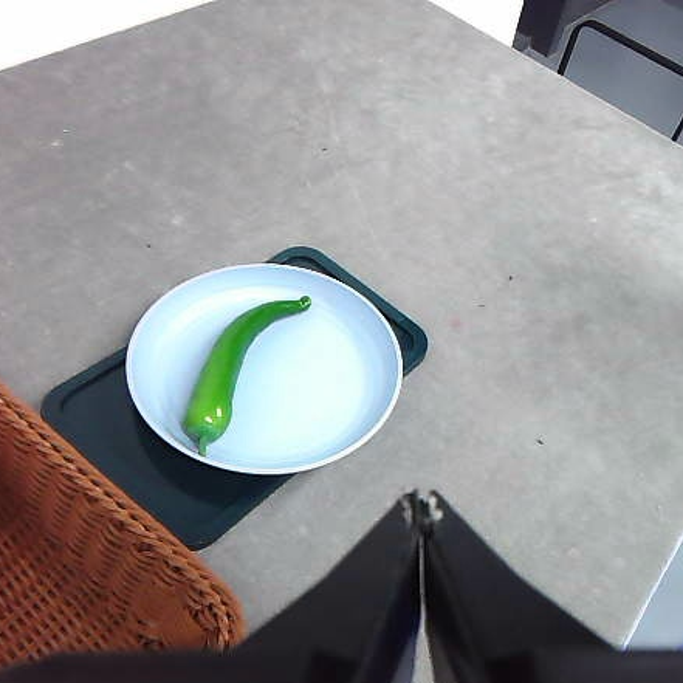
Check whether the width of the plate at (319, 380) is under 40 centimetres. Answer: Yes
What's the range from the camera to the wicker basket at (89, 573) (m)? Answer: 0.424
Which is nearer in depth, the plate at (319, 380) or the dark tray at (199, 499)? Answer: dark tray
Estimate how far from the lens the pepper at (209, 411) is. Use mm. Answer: 498
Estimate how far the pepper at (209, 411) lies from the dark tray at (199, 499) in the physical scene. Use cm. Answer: 6.2
